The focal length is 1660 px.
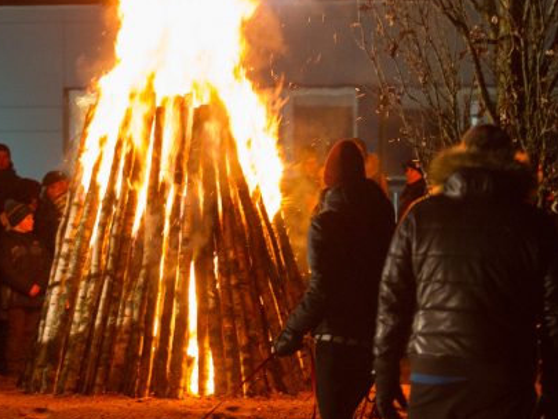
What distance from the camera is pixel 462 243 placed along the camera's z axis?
21.5ft

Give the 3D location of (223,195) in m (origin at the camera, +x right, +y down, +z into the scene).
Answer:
(-0.46, -0.12, 13.89)

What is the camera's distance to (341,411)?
7837mm

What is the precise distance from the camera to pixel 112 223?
13.9 meters

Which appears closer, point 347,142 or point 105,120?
point 347,142

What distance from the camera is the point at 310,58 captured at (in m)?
25.1

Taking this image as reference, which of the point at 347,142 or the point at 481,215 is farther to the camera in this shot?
the point at 347,142

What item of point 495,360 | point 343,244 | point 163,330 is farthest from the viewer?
point 163,330

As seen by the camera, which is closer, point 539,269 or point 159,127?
point 539,269

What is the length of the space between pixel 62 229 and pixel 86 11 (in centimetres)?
1220

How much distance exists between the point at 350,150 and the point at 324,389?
1188 millimetres

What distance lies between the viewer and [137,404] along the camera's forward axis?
42.5ft

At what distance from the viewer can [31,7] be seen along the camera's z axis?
25.8 meters

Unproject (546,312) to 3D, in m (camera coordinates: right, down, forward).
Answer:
(1.10, 0.42, 6.84)

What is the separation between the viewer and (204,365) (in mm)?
13417

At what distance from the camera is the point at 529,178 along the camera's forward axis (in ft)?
22.4

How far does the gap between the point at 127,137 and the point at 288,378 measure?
96.7 inches

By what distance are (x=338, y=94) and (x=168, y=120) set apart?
11.3m

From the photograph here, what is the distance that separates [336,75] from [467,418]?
1885 centimetres

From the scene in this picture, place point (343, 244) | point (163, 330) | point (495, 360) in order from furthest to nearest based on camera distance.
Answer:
point (163, 330) > point (343, 244) > point (495, 360)

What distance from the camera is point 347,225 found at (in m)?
8.04

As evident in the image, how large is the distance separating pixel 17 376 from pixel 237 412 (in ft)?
11.5

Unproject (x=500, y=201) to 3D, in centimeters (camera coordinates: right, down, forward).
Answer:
(89, -3, 665)
